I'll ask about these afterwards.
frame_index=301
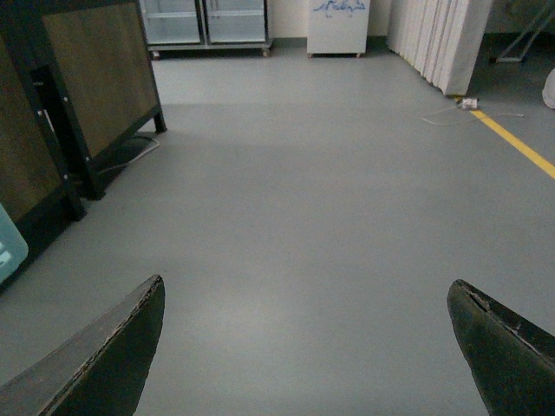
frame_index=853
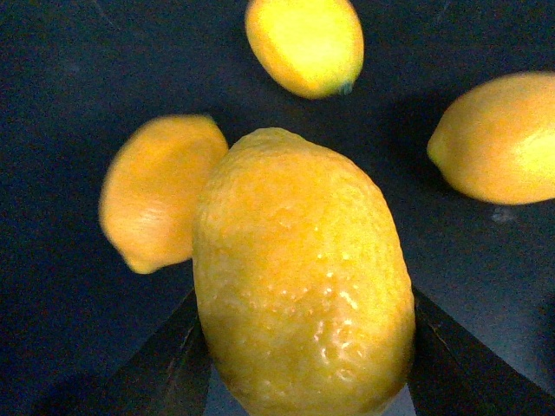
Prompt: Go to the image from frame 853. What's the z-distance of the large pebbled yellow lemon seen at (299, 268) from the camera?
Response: 2.8 in

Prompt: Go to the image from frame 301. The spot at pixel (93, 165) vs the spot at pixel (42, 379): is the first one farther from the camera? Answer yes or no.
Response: Yes

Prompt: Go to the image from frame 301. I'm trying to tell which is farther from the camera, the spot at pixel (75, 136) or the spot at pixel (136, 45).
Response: The spot at pixel (136, 45)

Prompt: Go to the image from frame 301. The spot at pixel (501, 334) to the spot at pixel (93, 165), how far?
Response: 52.6 in

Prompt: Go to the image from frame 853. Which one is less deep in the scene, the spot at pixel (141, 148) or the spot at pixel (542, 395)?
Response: The spot at pixel (542, 395)

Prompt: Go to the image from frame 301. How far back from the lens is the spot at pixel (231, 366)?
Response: 26.7 in

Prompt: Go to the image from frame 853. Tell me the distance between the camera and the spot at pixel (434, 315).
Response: 3.1 in

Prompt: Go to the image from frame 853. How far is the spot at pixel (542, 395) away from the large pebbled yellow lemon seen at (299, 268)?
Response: 1.9 in

